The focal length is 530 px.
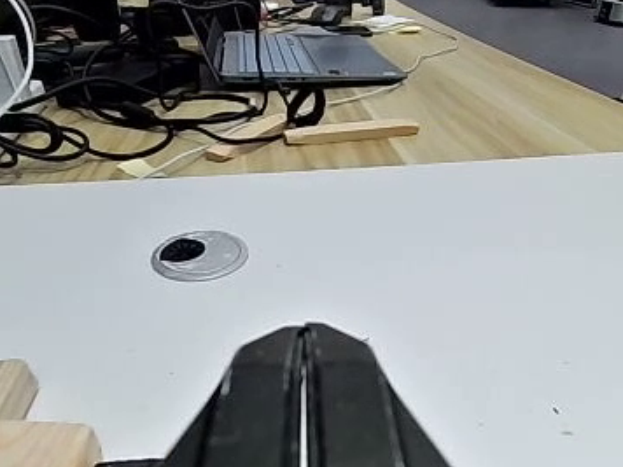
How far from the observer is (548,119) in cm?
57.4

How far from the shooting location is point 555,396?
216mm

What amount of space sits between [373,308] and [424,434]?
0.677 feet

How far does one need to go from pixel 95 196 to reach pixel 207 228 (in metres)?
0.103

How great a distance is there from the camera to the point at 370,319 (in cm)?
26.3

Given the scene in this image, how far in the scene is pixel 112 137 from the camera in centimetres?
54.1

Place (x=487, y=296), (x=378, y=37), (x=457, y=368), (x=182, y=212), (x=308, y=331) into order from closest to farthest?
(x=308, y=331) < (x=457, y=368) < (x=487, y=296) < (x=182, y=212) < (x=378, y=37)

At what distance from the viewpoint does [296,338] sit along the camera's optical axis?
90mm

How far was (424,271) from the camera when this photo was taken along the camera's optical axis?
0.302 meters

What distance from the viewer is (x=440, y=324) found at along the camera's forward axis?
0.850 ft

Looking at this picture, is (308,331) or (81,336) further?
(81,336)

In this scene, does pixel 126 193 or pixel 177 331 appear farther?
pixel 126 193

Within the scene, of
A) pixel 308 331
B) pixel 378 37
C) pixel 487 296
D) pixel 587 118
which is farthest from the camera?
pixel 378 37

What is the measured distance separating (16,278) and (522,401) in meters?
0.270

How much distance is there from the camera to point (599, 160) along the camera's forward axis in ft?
1.469

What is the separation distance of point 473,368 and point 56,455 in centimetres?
16.9

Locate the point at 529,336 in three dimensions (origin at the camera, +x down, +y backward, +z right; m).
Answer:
(0.049, -0.250, 0.104)

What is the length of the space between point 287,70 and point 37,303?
0.526 m

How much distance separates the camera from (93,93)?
61.2 cm

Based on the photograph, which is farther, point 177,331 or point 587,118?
point 587,118

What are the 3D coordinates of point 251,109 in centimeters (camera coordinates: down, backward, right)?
(-13.3, -60.0, -6.6)

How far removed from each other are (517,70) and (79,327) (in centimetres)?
71.2

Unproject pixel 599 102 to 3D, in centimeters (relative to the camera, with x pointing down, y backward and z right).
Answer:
(-14.5, -63.0, 32.4)
